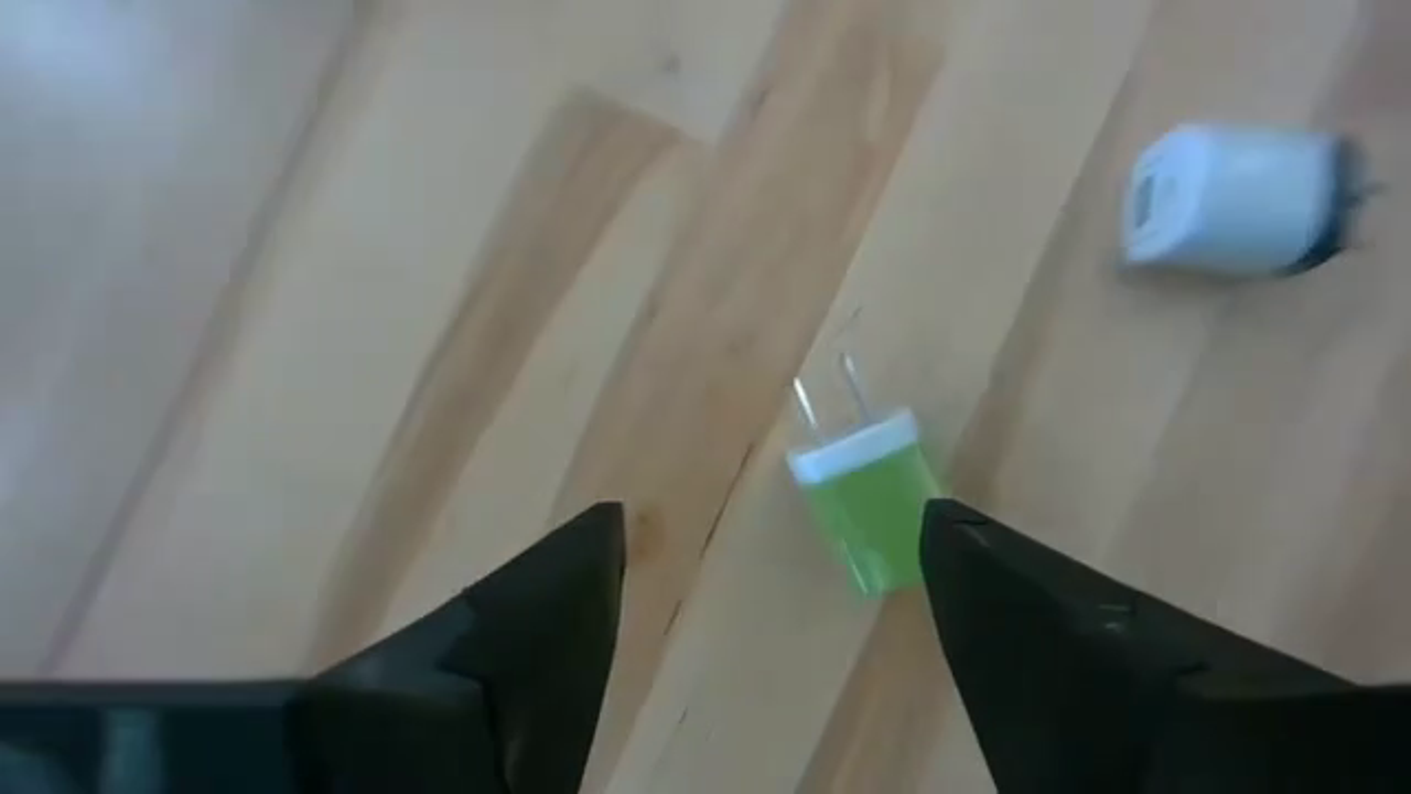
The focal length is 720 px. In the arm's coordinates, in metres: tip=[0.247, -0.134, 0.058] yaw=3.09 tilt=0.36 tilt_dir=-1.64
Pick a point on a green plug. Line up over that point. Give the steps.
Green plug: at (867, 506)
Spot straight below the gripper: (751, 480)
Gap right in the image ≈ 0.024 m
Gap up in the image ≈ -0.003 m
Image right, in the arm's axes = (cos(yaw), sin(yaw)) = (cos(3.09), sin(3.09)) = (-0.999, 0.052)
Image up, in the arm's axes = (-sin(yaw), cos(yaw)) = (-0.052, -0.999)
Move = gap right × image right + gap up × image up = 0.024 × (-0.999, 0.052) + (-0.003) × (-0.052, -0.999) = (-0.024, 0.004) m
Target = tip + move = (0.247, -0.134) + (-0.024, 0.004) = (0.223, -0.130) m
Distance to move = √((-0.024)² + 0.004²) = 0.024 m
Lined up before moving (within 0.02 m)? 0.024 ≥ 0.02, so no
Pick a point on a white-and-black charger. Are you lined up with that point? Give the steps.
White-and-black charger: at (1235, 197)
Spot straight below the gripper: (751, 480)
Gap right in the image ≈ 0.105 m
Gap up in the image ≈ 0.064 m
Image right, in the arm's axes = (cos(yaw), sin(yaw)) = (cos(3.09), sin(3.09)) = (-0.999, 0.052)
Image up, in the arm's axes = (-sin(yaw), cos(yaw)) = (-0.052, -0.999)
Move = gap right × image right + gap up × image up = 0.105 × (-0.999, 0.052) + 0.064 × (-0.052, -0.999) = (-0.108, -0.058) m
Target = tip + move = (0.247, -0.134) + (-0.108, -0.058) = (0.139, -0.192) m
Distance to move = √((-0.108)² + (-0.058)²) = 0.123 m
Lined up (within 0.02 m)? 0.123 ≥ 0.02, so no
